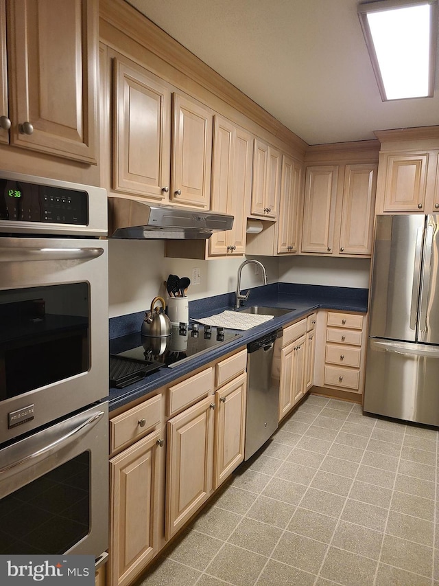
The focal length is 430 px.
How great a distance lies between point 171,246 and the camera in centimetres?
271

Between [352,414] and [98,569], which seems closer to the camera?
[98,569]

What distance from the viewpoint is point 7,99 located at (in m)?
1.06

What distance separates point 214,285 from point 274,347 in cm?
73

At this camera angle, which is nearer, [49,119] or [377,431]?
[49,119]

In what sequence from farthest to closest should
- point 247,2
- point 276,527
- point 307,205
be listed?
point 307,205, point 276,527, point 247,2

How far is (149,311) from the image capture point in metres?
2.47

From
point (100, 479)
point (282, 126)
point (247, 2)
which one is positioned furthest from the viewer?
point (282, 126)

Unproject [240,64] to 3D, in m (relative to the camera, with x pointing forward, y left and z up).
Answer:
(2.35, -0.11, 1.25)

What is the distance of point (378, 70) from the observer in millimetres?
2283

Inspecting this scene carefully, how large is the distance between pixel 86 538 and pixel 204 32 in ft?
6.98

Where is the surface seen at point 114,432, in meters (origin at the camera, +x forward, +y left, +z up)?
(1.54, 0.37, -0.50)

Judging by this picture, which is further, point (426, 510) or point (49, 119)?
point (426, 510)

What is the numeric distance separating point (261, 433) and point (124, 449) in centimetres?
151

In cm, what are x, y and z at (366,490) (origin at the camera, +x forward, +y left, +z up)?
(264, -90, -121)

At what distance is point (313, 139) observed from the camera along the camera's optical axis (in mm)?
3941

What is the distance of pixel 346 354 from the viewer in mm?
4039

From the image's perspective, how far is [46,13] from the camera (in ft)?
3.72

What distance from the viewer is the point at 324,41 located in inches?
80.8

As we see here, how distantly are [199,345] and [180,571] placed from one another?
104cm

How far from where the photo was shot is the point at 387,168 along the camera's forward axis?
146 inches

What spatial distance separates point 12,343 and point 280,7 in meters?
1.67

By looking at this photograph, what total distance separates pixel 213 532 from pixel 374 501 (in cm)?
100
